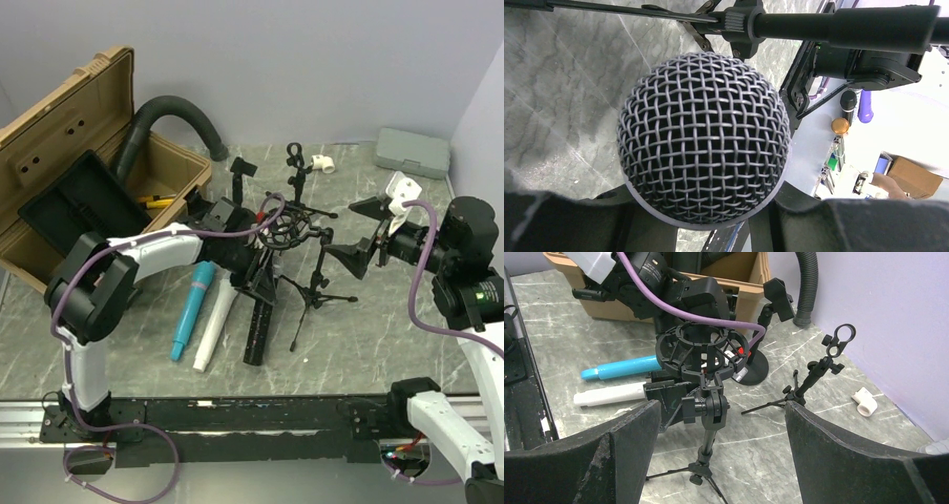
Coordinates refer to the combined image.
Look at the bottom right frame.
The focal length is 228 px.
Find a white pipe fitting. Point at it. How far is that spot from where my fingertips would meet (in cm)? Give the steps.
Where the fingertips would meet: pixel (722, 406), depth ≈ 14.9 cm
White pipe fitting: pixel (864, 404), depth ≈ 54.3 cm
Ahead = object depth - fingertip depth = 54.3 - 14.9 = 39.4 cm
Right of the fingertips ≈ 32.9 cm
Down from the fingertips ≈ 4.6 cm
Total distance = sqrt(ahead^2 + right^2 + down^2) = sqrt(39.4^2 + 32.9^2 + 4.6^2) = 51.5 cm
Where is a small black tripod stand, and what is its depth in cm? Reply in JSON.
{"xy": [708, 409], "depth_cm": 17.9}
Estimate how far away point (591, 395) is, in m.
0.447
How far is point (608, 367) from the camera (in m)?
0.478
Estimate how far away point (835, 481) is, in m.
0.077
